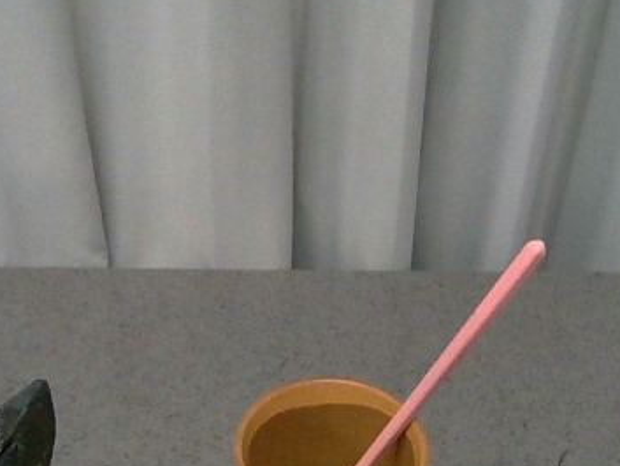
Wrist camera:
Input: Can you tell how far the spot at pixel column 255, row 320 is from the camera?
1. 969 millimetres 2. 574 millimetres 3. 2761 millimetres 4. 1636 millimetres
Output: 2
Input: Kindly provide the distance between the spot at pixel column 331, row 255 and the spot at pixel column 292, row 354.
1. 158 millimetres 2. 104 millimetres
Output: 1
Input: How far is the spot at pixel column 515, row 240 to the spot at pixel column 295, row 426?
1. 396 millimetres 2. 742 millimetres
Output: 1
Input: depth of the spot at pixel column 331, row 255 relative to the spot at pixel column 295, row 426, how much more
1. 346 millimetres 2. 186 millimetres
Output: 1
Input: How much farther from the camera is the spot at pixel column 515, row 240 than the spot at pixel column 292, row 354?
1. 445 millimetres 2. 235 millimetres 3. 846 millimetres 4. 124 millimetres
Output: 4
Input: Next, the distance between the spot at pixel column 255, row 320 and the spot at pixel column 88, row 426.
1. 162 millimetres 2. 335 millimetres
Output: 1
